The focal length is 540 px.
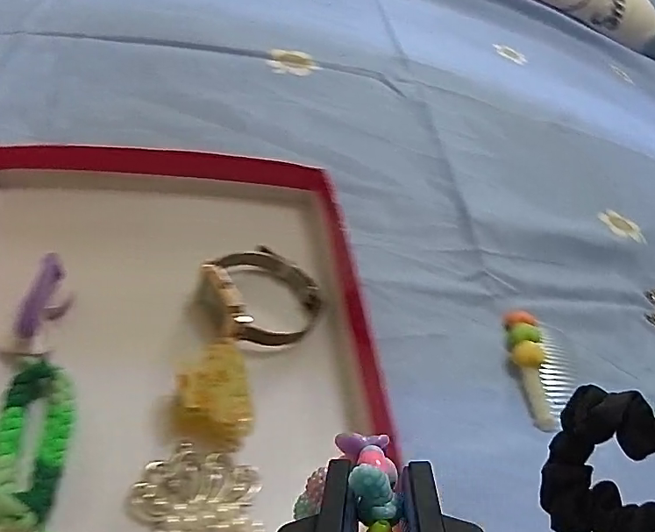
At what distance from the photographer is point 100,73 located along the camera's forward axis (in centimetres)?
38.3

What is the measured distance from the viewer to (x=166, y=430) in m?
0.219

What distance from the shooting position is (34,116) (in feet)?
1.095

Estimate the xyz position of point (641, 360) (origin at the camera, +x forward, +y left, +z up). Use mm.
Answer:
(344, -229, -64)

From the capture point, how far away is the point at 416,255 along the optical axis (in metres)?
0.344

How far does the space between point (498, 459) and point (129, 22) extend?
46.6cm

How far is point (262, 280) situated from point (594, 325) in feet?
0.773

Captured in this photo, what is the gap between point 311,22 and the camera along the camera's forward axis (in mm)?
530

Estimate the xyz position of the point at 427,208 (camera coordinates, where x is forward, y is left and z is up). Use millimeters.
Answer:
(377, -70, 42)

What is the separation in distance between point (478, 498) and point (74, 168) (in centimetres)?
29.0

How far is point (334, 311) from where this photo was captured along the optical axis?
286 millimetres

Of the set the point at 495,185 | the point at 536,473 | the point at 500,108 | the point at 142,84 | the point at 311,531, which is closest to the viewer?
the point at 311,531

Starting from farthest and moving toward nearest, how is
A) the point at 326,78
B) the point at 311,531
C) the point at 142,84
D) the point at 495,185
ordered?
the point at 326,78
the point at 495,185
the point at 142,84
the point at 311,531

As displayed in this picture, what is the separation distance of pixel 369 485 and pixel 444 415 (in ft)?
0.544

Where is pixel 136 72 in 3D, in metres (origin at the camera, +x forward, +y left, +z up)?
(0.394, 0.152, 0.156)

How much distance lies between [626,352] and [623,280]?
0.084 metres

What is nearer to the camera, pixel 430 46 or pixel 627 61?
pixel 430 46

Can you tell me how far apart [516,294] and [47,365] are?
0.284 metres

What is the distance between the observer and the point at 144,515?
0.190 meters

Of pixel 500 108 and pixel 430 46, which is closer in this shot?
pixel 500 108

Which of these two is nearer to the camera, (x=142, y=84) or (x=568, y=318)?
(x=568, y=318)

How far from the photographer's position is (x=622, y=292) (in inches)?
15.41

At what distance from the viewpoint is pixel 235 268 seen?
0.294 metres
